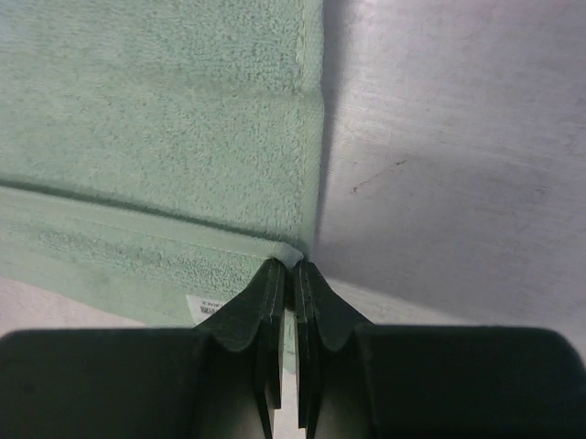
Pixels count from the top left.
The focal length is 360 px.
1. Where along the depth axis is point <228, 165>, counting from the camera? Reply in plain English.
From the viewpoint of this photo, point <228, 165> is 5.8 inches away.
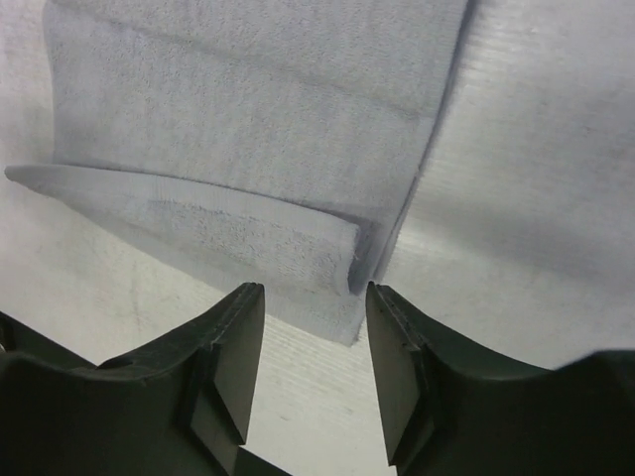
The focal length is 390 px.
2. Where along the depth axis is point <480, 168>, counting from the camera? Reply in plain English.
From the viewpoint of this photo, point <480, 168> is 7.2 inches away.
